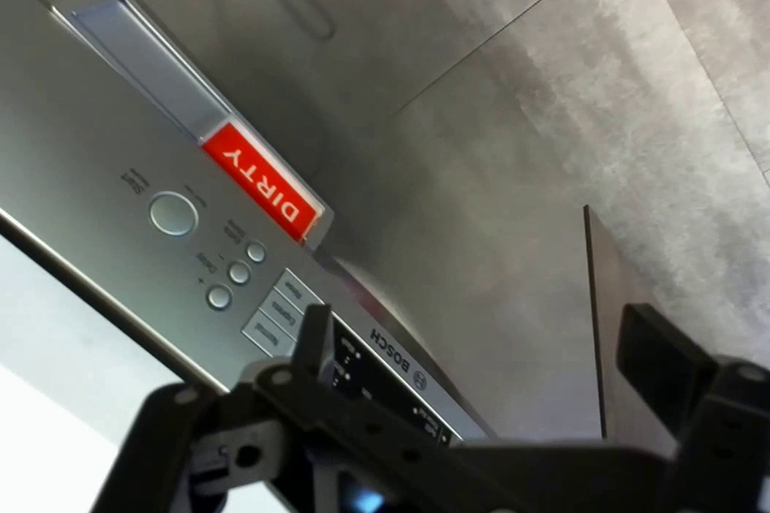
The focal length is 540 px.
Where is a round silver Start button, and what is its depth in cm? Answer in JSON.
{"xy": [174, 213], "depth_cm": 25.1}
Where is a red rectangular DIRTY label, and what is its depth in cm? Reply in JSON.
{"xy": [263, 180], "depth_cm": 31.4}
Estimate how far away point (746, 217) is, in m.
0.860
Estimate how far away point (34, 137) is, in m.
0.223
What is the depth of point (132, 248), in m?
0.233
